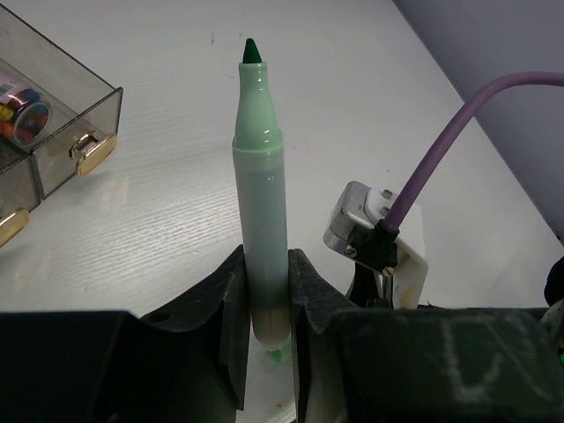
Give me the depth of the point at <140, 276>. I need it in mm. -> ~261 mm
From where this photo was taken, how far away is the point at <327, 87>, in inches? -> ~18.1 in
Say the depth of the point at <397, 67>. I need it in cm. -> ~57.2 cm
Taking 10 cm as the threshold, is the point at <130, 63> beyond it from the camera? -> yes
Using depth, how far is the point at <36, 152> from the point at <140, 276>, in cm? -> ~10.8 cm
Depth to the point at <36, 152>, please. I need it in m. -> ~0.203 m
